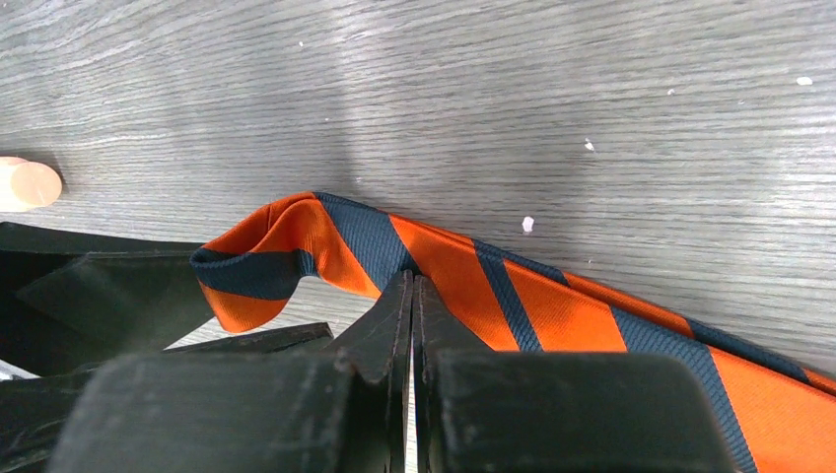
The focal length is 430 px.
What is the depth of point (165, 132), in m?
0.191
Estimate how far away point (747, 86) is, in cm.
9.6
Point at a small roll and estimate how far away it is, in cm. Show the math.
Location: (30, 181)
Endpoints: (31, 162), (31, 209)
Size in the image = 209 - 162 = 47 px
Real size ~ 2.6 cm
Distance = focal length * real size / size in the image = 430 * 2.6 / 47 = 23.8 cm
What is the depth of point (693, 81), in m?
0.100
